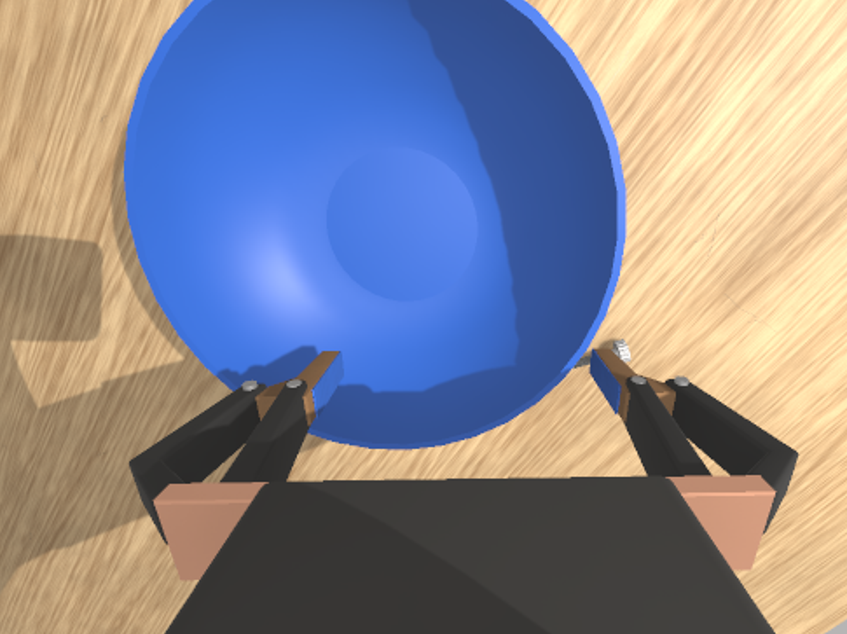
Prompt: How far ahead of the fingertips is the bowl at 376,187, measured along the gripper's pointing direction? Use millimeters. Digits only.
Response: 38

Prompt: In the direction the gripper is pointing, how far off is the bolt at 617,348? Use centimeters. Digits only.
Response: 3.2

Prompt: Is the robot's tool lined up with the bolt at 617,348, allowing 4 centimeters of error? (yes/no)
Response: no

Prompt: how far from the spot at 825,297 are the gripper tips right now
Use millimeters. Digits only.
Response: 187

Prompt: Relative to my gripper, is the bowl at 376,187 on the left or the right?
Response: left

